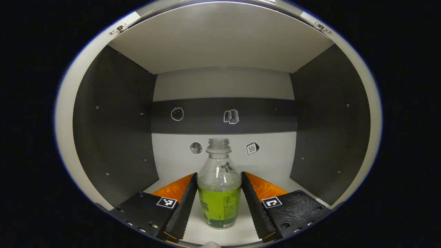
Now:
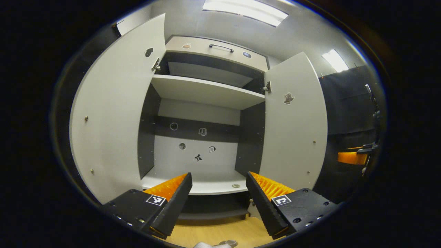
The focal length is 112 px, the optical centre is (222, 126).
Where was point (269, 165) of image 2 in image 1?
out of view
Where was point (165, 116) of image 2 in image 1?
[163, 101]
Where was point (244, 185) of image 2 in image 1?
hidden
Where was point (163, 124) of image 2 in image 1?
[161, 113]
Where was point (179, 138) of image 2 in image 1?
[189, 135]
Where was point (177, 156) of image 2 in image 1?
[190, 167]
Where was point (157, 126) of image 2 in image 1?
[152, 118]
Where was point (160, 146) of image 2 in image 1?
[161, 151]
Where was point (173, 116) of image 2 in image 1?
[174, 97]
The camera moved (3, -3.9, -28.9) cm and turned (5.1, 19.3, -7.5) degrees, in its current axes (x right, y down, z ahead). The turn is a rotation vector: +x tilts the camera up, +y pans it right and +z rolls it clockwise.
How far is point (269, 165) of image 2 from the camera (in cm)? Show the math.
Same point in image 1: out of view, so can't triangulate
Depth by eye ≈ 35.8 cm
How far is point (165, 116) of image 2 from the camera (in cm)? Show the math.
Same point in image 1: (163, 101)
Lens distortion: too large to triangulate
Depth by eye ≈ 51.9 cm
